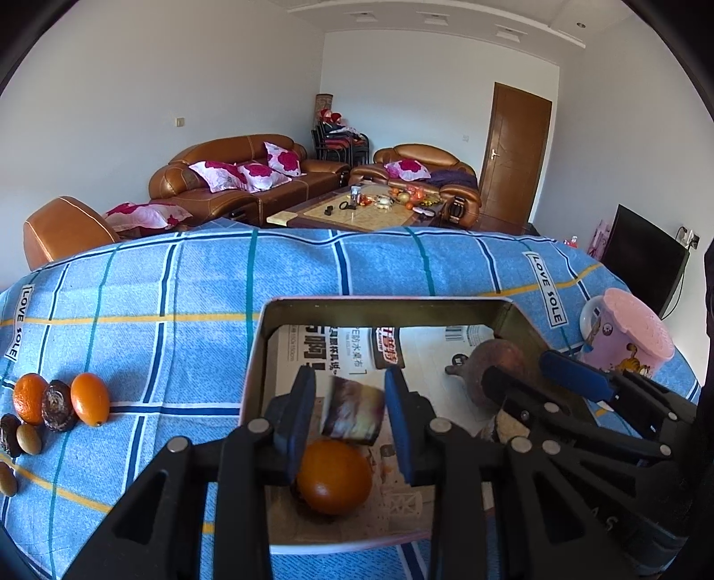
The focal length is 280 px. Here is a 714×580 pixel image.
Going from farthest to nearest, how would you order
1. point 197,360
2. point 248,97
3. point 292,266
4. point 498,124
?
point 498,124 > point 248,97 > point 292,266 > point 197,360

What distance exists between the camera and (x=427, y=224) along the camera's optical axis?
1.50 metres

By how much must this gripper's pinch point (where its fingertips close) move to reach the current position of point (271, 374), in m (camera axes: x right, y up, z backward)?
(-0.054, -0.014, -0.052)

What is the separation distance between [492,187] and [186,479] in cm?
439.3

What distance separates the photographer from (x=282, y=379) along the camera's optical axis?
182 millimetres

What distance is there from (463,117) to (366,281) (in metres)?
4.16

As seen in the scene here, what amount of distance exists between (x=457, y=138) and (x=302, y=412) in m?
4.25

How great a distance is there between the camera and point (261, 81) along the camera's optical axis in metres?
2.33

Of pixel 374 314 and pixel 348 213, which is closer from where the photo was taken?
pixel 374 314

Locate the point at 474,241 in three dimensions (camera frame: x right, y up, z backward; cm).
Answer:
(13.7, 6.9, -27.1)

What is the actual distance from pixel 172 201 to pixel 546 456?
2172 mm

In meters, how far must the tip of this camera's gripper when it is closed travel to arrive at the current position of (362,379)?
0.06

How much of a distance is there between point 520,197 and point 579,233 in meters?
1.51

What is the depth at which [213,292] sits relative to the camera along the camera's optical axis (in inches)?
8.14

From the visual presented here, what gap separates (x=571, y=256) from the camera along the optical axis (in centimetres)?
29.1

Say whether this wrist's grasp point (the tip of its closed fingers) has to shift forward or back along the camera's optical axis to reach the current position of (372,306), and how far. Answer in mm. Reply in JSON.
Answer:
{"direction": "forward", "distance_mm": 68}

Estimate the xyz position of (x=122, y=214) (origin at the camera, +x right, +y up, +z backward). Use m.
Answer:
(-1.081, 0.433, -0.918)

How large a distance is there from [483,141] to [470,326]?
13.580ft

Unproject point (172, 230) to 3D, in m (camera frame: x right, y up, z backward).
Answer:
(-0.847, 0.358, -1.075)

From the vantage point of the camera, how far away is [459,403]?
175mm

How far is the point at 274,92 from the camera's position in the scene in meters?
2.60

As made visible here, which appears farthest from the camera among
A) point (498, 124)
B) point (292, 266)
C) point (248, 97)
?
point (498, 124)

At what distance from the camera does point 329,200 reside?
1673 mm

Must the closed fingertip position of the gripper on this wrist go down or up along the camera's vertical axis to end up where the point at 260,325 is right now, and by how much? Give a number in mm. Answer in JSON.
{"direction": "up", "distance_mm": 23}

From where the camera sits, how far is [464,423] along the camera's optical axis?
162 mm

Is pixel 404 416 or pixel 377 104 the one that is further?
pixel 377 104
